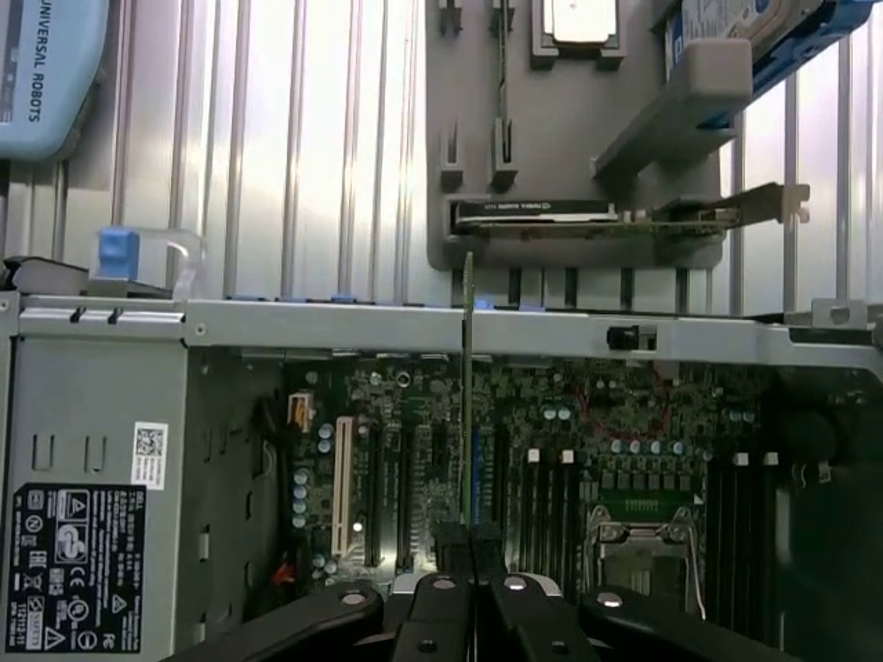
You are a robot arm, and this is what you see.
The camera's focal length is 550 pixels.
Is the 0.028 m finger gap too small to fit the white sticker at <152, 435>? Nope
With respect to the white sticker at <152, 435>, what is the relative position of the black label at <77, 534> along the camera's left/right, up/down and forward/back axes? Left by 0.03 m, down by 0.04 m and back by 0.00 m
